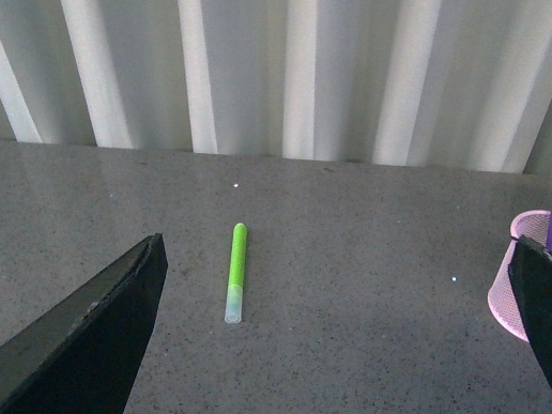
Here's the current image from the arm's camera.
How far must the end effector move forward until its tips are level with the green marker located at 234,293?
Roughly 230 millimeters.

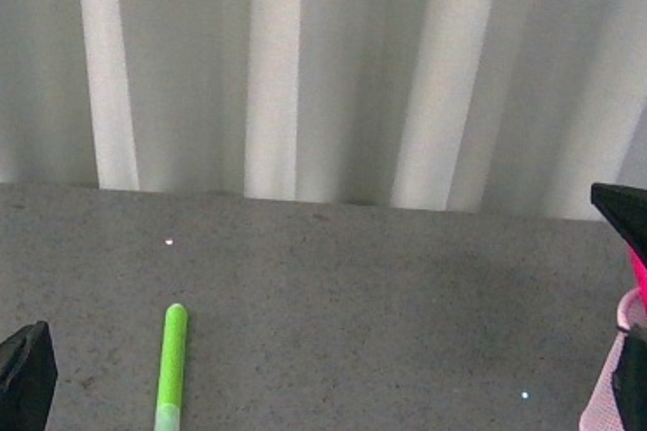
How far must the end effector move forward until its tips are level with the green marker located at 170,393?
Roughly 251 millimeters.

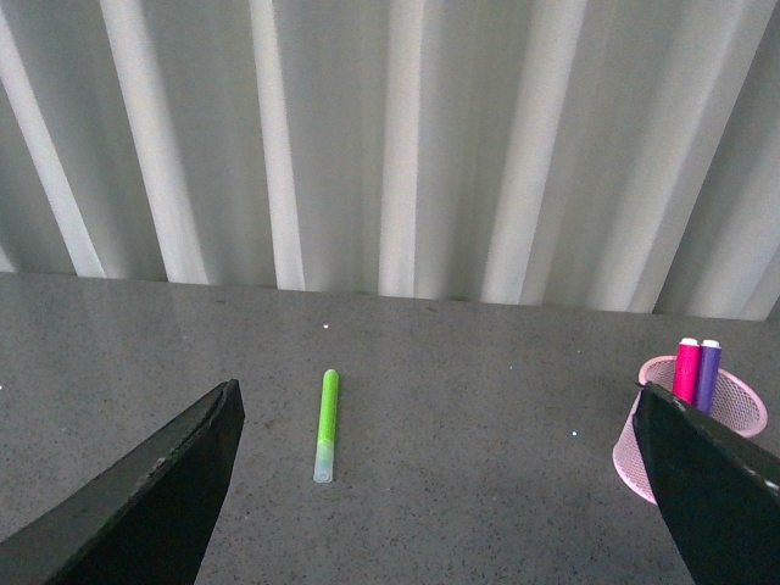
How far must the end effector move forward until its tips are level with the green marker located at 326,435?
Roughly 246 millimeters.

